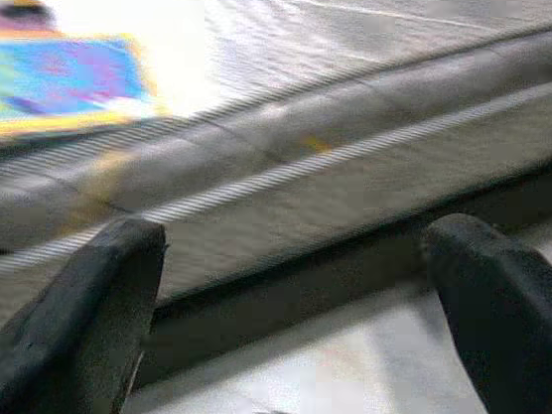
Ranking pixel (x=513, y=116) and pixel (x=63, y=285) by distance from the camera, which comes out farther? pixel (x=513, y=116)
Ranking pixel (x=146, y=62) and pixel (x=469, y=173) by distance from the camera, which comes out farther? pixel (x=469, y=173)
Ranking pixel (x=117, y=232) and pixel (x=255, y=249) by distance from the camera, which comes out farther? pixel (x=255, y=249)
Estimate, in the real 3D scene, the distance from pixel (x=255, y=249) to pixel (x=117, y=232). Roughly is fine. 37 centimetres
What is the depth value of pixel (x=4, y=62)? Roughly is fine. 36 centimetres
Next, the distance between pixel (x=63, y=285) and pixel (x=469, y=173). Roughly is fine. 52 centimetres
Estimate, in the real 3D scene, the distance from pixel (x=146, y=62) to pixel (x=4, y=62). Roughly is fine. 12 centimetres
